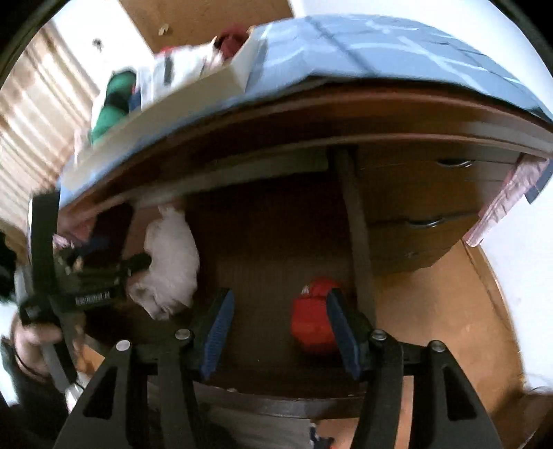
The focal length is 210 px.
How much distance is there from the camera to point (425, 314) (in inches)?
24.81

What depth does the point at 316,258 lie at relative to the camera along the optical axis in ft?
0.72

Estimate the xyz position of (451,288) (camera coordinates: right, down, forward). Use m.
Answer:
(0.696, 0.205, 0.630)

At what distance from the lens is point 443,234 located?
14.31 inches

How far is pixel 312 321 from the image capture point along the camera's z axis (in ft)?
0.52

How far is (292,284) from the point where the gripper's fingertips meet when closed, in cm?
8.7

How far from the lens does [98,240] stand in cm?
27.0

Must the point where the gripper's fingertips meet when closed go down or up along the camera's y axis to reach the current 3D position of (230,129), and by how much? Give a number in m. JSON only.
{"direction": "up", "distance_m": 0.113}

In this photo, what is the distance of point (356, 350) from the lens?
7.0 centimetres

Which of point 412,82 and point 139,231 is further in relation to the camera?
point 139,231

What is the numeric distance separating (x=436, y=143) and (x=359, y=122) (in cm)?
9.8

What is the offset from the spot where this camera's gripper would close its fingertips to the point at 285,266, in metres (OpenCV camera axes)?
(0.006, -0.006, 0.096)

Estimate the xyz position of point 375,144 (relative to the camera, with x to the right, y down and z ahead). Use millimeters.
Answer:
(88, -84, 164)

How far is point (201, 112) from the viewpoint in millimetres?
136

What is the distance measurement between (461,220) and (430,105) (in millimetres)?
338

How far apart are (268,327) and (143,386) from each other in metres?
0.16

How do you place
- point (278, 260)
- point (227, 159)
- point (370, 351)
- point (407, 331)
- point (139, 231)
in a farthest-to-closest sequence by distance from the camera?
1. point (407, 331)
2. point (139, 231)
3. point (278, 260)
4. point (227, 159)
5. point (370, 351)

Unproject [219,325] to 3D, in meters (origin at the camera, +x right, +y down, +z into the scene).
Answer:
(-0.027, 0.040, 0.089)

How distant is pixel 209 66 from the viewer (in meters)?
0.15

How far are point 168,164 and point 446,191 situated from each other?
35.6cm

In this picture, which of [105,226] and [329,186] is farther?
[105,226]

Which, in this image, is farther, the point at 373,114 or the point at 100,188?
the point at 100,188

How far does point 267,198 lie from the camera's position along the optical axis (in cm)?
26.9

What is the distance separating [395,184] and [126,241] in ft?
1.49

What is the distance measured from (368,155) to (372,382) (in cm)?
18.8

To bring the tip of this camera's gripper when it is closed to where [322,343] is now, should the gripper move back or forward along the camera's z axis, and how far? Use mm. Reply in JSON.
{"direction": "forward", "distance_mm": 26}

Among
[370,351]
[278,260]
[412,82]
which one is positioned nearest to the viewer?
[370,351]
